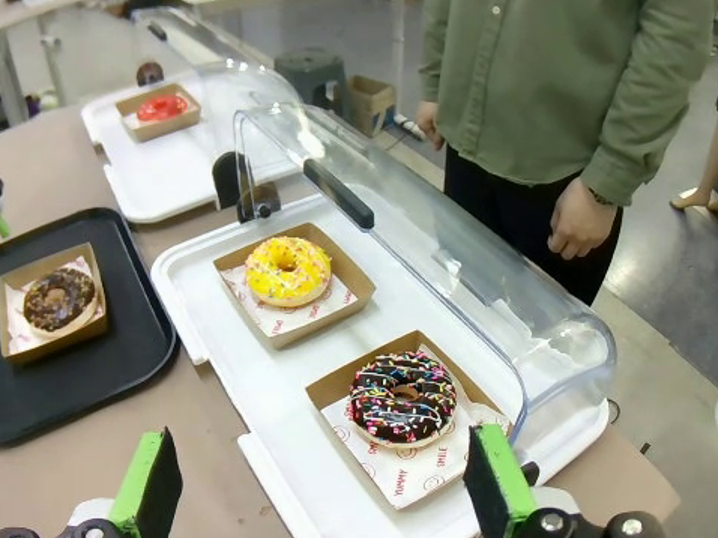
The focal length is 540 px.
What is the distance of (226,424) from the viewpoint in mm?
483

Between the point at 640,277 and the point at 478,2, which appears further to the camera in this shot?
the point at 640,277

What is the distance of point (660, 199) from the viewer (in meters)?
2.08

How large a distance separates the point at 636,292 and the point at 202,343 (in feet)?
5.27

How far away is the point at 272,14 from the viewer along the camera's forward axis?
3.08 m

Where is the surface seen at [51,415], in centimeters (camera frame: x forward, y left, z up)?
(48.1, 31.3, -14.9)

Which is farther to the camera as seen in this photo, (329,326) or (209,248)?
(209,248)

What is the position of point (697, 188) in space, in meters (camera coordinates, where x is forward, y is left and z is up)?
(1.969, -1.425, 0.337)

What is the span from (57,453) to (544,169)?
0.65m

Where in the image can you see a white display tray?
(283, 490)

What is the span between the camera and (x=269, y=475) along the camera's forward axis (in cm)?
41.6

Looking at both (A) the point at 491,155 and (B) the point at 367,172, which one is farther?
(A) the point at 491,155

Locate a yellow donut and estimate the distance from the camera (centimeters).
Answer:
[289, 271], 59.6 centimeters

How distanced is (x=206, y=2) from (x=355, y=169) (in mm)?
1236

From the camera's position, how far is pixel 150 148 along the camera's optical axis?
84.0cm

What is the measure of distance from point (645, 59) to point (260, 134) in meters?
0.43

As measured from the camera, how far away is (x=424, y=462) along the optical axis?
0.44 m

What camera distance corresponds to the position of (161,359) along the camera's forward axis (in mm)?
535

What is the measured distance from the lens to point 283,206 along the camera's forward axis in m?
0.69
